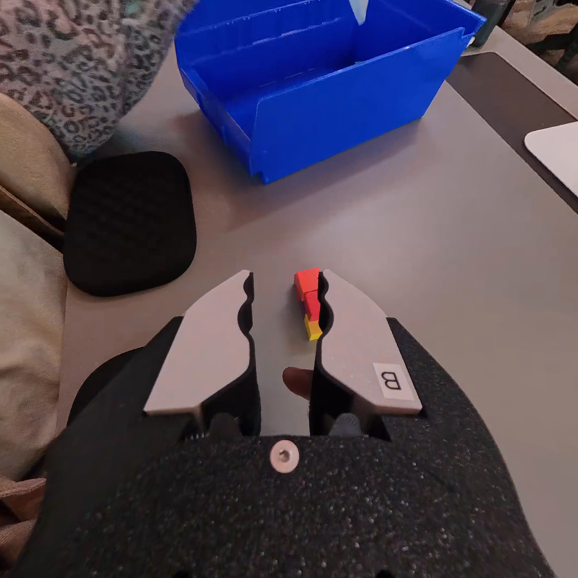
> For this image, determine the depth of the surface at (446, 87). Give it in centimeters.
Roughly 38.9 cm from the viewpoint.
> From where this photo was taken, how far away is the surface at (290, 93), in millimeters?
Roughly 212 mm.
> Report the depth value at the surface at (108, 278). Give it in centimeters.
It's roughly 23.0 cm from the lens.
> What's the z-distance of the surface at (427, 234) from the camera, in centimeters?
Roughly 27.3 cm from the viewpoint.
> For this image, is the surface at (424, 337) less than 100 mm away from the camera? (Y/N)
N
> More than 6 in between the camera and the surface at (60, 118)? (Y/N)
Y
